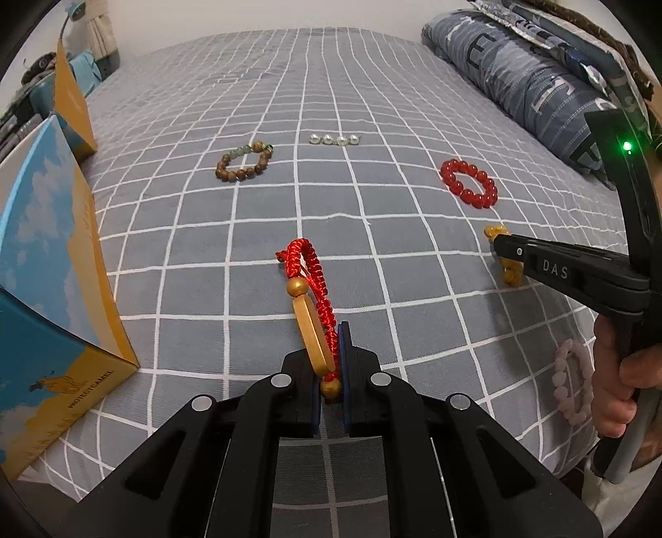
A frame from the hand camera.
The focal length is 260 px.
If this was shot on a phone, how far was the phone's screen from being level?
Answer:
33°
